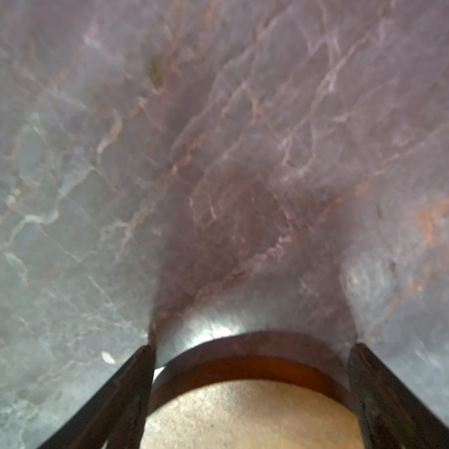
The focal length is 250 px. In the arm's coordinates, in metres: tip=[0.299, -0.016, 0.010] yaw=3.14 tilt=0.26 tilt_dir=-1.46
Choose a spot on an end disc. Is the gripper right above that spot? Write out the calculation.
End disc: at (252, 412)
Spot straight below the gripper: (246, 361)
Offset right in the picture: about 0.002 m
Offset up in the picture: about -0.017 m
Picture right, in the arm's axes = (cos(yaw), sin(yaw)) = (cos(3.14), sin(3.14)) = (-1.000, 0.002)
Picture up, in the arm's axes = (-sin(yaw), cos(yaw)) = (-0.002, -1.000)
Move = offset right * picture right + offset up * picture up = 0.002 * (-1.000, 0.002) + (-0.017) * (-0.002, -1.000) = (-0.002, 0.017) m
Target = tip + move = (0.299, -0.016) + (-0.002, 0.017) = (0.297, 0.001) m
Length of the move = sqrt((-0.002)^2 + 0.017^2) = 0.017 m
Lined up (within 0.02 m)? 0.017 < 0.02, so yes
